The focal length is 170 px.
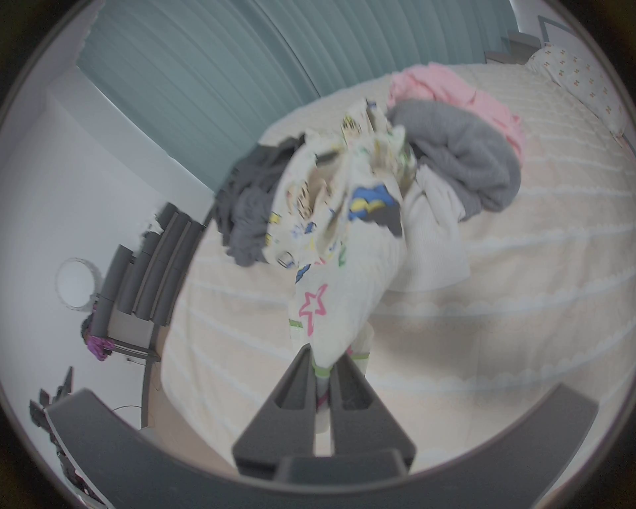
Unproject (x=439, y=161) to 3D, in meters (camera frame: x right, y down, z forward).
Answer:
(0.150, -0.115, 0.169)

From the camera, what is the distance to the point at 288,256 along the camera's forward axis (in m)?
0.274

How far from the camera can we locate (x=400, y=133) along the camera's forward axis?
0.538ft

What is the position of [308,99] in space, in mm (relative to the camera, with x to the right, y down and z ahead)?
(-71, -1138, 995)

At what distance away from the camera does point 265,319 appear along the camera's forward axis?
0.261 meters

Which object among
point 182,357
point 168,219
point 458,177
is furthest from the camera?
point 168,219

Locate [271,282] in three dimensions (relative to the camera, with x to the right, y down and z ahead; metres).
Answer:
(-0.081, 0.048, 0.292)

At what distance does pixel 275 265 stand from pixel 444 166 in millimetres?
300

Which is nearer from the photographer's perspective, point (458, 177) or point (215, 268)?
point (458, 177)

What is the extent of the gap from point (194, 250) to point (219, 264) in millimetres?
1697

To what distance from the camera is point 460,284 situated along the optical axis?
0.507ft

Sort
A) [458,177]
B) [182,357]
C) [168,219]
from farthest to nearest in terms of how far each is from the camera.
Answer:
[168,219] → [182,357] → [458,177]

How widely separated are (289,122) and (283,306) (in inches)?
37.80

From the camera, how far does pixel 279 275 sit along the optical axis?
0.950ft

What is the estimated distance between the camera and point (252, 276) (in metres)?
0.325

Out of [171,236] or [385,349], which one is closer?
[385,349]

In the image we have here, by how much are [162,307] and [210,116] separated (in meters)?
1.849

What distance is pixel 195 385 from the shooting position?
0.854 feet

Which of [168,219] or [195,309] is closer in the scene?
[195,309]

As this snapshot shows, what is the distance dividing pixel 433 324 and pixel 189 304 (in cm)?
56.7

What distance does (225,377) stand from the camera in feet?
0.787

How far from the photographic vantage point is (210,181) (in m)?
1.792

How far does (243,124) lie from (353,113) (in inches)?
61.30
